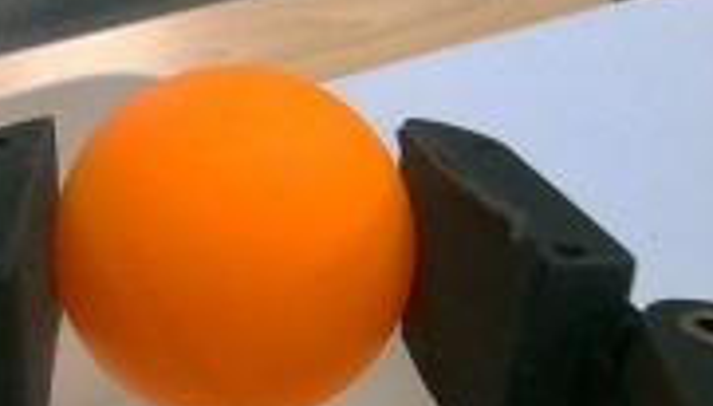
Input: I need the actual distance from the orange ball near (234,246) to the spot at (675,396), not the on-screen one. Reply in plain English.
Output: My estimate is 4.5 centimetres.
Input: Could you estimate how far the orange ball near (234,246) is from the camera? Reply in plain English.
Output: Close to 9.6 centimetres.
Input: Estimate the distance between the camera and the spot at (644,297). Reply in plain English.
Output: I'd estimate 38.3 centimetres.
